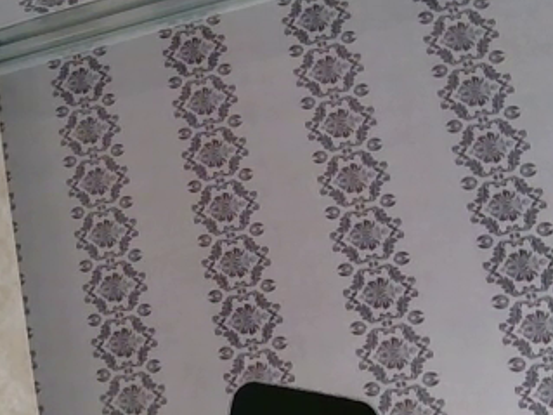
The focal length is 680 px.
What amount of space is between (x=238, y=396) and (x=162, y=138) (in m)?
0.58

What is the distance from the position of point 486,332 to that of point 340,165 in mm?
214

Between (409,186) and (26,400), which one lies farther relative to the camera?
(409,186)

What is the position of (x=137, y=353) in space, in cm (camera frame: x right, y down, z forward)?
(-14.4, 15.2, 69.3)

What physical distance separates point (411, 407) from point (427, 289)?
114 millimetres

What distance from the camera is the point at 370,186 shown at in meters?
0.71

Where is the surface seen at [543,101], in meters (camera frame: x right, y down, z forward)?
(0.258, -0.102, 0.723)

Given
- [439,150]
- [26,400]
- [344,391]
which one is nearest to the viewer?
[26,400]

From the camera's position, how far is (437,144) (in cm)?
72.0

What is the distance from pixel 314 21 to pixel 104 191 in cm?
28.9

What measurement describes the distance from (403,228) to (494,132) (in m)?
0.13

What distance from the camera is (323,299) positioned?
694mm

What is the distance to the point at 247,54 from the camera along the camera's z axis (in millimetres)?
754

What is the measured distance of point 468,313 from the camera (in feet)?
2.24

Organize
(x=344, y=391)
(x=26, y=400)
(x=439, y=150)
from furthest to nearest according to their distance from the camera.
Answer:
1. (x=439, y=150)
2. (x=344, y=391)
3. (x=26, y=400)

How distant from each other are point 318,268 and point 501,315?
177mm

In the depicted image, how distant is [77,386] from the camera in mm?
685

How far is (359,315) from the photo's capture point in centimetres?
68.8

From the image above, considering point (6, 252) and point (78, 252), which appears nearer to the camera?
point (6, 252)

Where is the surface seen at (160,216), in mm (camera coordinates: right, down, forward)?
(-125, 9, 724)

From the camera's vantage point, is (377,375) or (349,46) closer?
(377,375)

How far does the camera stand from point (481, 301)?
0.69m

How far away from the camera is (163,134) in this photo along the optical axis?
74.3cm
